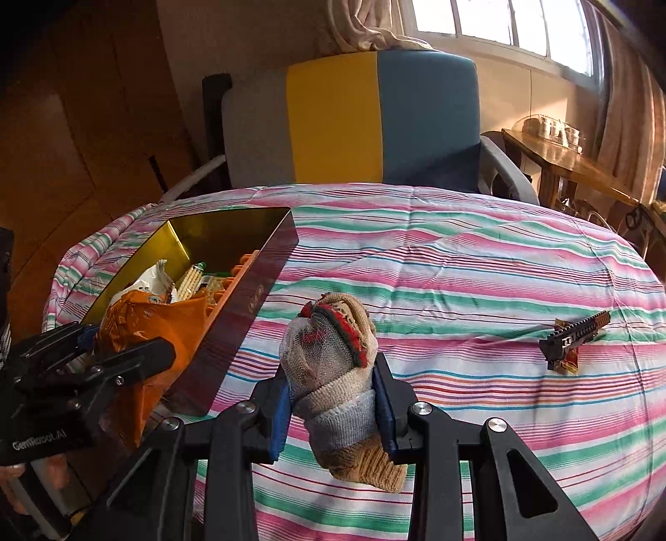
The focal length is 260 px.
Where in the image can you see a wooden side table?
[561, 158]

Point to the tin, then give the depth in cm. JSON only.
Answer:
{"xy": [249, 300], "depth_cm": 25.6}

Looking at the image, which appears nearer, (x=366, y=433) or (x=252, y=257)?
(x=366, y=433)

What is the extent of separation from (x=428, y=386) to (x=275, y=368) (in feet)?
0.441

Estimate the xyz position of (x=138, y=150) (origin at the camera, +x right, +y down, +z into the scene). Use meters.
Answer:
(-1.069, -0.781, 0.946)

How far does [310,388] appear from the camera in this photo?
0.094m

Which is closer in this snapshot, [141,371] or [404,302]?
[141,371]

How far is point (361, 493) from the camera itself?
0.457ft

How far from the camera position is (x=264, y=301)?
0.287m

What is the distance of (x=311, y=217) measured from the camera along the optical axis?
0.404 m

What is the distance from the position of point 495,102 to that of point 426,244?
3.734 ft

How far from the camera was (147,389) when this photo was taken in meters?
0.112

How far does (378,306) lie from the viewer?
26.3 cm

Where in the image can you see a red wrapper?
(571, 359)

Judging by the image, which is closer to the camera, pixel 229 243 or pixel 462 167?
pixel 229 243

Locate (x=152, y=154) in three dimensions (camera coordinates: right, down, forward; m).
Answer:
(-1.034, -0.794, 1.042)

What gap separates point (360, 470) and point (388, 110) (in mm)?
999

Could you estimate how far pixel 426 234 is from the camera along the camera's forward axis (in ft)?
1.080

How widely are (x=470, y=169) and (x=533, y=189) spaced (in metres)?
0.392

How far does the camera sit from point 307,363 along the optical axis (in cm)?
9.8
